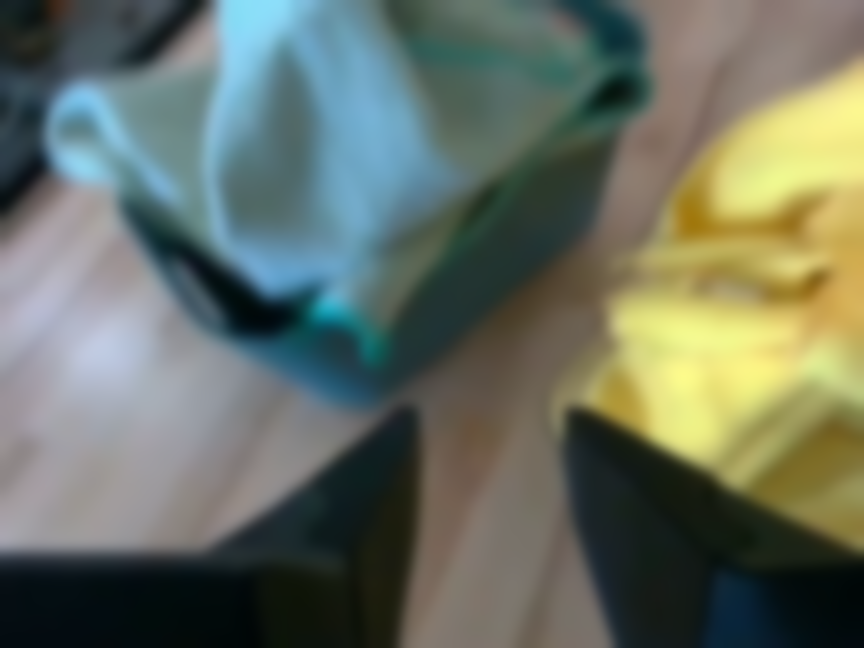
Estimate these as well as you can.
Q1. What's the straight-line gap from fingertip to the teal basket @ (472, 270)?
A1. roughly 19.4 centimeters

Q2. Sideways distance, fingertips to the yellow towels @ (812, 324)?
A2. right: 11.0 centimeters

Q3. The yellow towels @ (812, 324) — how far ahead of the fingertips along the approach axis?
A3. roughly 8.0 centimeters

